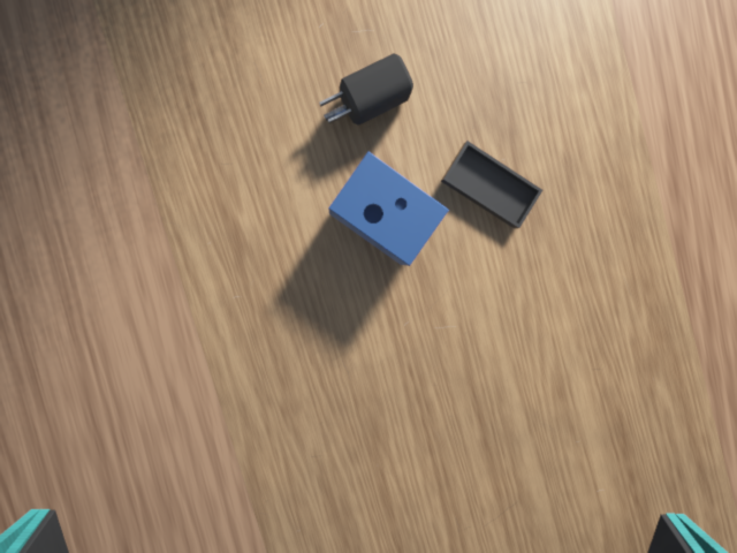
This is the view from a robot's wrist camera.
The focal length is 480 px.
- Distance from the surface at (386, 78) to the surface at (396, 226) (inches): 3.8 inches
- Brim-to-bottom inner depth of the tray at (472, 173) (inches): 0.3 inches
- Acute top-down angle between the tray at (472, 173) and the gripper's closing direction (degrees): 31°
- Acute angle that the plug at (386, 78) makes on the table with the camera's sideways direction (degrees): 27°
